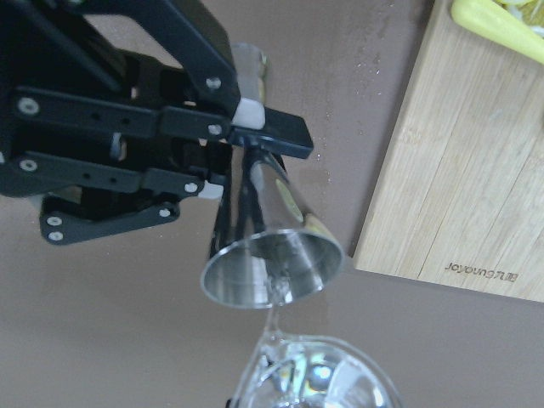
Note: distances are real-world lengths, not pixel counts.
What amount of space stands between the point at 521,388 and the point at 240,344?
349 mm

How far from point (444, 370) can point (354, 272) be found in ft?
0.610

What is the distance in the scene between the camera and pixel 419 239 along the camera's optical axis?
1.213ft

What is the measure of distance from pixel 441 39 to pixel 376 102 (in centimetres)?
6.6

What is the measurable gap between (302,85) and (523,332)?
36.7cm

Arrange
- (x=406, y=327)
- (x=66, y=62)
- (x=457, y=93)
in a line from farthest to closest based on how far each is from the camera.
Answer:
(x=406, y=327), (x=457, y=93), (x=66, y=62)

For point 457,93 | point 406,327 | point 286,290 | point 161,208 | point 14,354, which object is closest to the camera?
point 286,290

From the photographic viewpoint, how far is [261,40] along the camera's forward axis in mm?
313

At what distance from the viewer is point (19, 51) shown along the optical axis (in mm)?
112

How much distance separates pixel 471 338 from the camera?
0.446 meters

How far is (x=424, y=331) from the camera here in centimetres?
44.6

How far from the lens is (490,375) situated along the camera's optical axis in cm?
47.1

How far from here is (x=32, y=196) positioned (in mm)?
160

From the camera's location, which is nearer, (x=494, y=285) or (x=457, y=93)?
(x=457, y=93)

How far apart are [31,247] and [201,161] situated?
361 millimetres

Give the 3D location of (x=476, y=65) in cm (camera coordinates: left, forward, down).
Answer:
(-15.2, 29.3, -10.2)

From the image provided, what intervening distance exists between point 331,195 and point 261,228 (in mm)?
263

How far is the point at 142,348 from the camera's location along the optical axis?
0.496 metres

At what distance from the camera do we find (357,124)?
339mm

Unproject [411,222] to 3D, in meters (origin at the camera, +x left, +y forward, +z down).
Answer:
(-0.128, 0.362, 0.018)

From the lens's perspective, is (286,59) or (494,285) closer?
(286,59)

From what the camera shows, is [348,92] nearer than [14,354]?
Yes

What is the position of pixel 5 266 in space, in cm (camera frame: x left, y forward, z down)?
(30.6, 44.8, 7.3)
